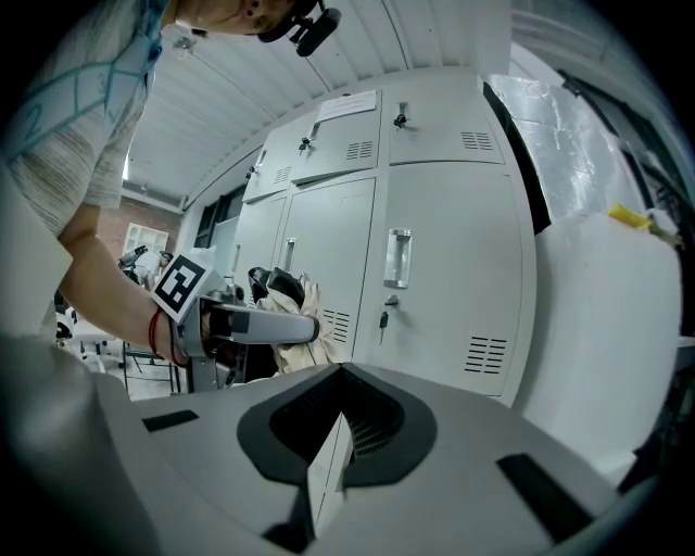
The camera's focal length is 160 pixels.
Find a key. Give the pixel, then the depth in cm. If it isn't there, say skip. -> (383,318), 24.5 centimeters
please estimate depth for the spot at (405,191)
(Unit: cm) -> From the lens, the spot at (405,191) is about 29.2 centimeters away.
